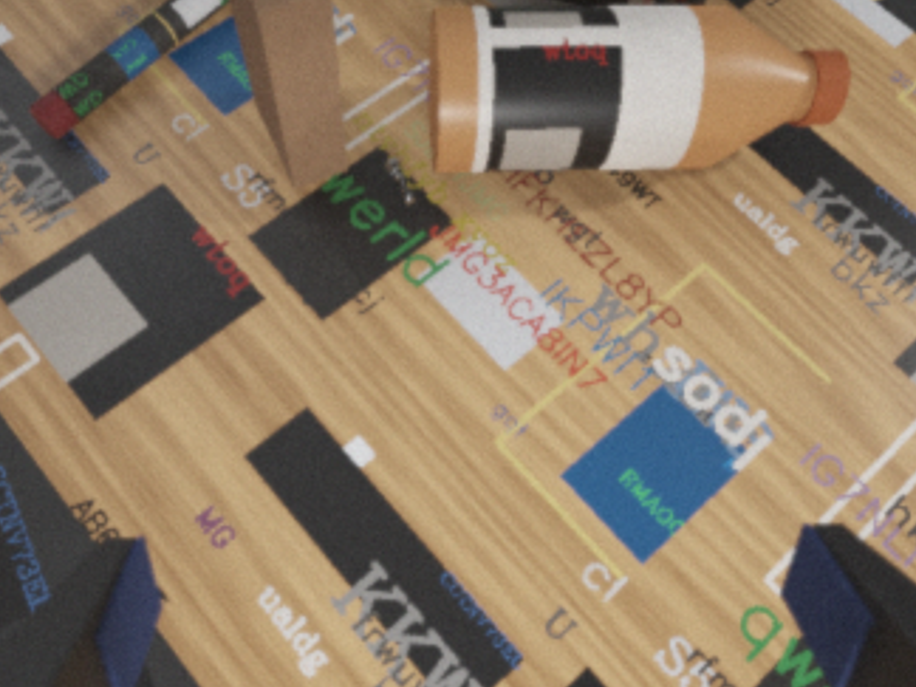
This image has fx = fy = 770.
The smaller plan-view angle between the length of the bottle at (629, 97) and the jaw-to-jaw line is 2°.
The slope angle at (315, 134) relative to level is 90°.
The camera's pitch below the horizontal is 67°.
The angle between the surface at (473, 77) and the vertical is 59°.
